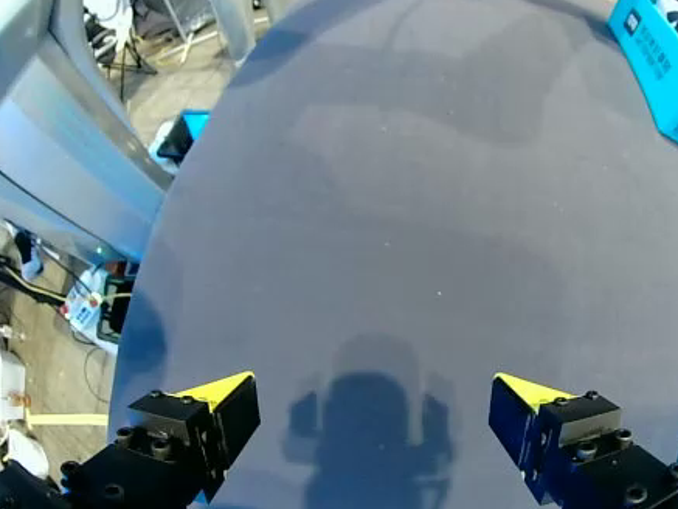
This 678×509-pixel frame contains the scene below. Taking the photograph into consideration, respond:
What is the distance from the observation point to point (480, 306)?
25.7cm

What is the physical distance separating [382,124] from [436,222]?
12.8cm

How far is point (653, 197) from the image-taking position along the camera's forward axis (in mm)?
261

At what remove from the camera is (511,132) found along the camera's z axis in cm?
31.2

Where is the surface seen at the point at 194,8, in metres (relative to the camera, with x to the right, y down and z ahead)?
(-1.114, -1.776, 1.708)

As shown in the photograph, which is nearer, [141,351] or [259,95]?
[141,351]

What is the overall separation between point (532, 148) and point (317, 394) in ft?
1.095

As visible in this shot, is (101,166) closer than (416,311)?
No

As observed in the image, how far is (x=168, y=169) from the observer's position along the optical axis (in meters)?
0.920

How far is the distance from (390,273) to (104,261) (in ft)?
3.130

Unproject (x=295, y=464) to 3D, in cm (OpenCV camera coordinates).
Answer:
(-4.1, 17.6, 23.3)

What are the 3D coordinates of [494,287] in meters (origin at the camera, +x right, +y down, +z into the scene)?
(0.134, 0.029, 0.260)

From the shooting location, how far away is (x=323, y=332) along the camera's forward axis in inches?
10.54

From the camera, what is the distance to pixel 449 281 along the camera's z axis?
10.53 inches

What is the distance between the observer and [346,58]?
381mm

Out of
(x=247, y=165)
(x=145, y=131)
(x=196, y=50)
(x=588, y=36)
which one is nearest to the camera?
(x=247, y=165)

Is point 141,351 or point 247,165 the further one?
point 247,165

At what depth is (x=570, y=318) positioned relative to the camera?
0.239 m

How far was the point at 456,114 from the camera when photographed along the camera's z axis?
0.327 m

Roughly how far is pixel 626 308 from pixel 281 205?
0.366 metres

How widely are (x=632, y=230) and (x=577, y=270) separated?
10.6cm

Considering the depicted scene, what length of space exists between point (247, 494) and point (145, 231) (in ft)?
2.039

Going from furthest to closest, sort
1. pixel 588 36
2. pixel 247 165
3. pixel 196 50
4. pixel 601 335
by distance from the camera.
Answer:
pixel 196 50, pixel 588 36, pixel 247 165, pixel 601 335
